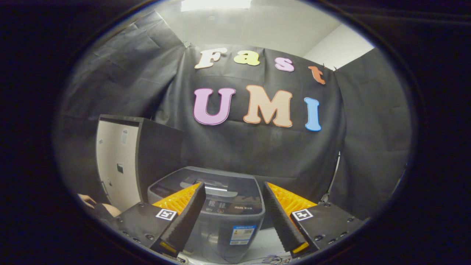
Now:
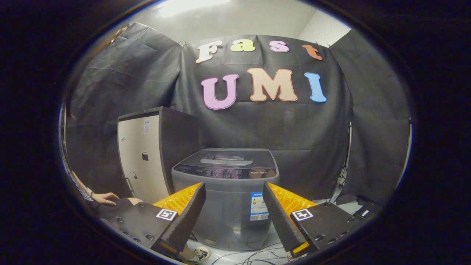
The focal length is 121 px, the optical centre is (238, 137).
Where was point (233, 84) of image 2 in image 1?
[227, 99]
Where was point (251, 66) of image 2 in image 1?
[251, 83]
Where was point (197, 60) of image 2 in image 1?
[196, 65]
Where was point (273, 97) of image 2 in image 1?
[267, 121]
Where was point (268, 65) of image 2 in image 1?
[268, 84]
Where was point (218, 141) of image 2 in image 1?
[201, 158]
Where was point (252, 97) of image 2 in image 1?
[245, 118]
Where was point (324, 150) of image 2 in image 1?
[309, 179]
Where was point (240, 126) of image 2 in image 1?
[226, 146]
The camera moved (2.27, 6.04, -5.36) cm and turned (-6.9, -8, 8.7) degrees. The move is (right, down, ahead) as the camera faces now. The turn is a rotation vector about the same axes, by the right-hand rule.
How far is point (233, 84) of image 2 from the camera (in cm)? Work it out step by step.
Same point in image 1: (227, 99)
Lens distortion: too large to triangulate
Depth ≈ 76.6 cm
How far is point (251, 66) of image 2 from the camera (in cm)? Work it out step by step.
Same point in image 1: (251, 83)
Lens distortion: too large to triangulate
Depth ≈ 74.1 cm
